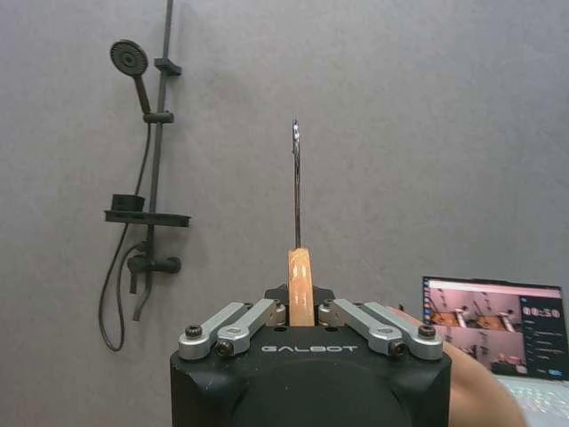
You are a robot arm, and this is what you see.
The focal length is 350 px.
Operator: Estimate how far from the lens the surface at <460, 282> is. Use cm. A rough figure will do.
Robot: 90
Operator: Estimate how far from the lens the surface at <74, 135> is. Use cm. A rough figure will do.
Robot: 136
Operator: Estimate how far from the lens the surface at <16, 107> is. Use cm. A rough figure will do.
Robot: 143
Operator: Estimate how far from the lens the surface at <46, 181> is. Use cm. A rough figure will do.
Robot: 138
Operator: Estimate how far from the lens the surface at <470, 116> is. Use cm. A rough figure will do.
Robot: 107
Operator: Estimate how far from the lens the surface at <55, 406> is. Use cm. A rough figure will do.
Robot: 133
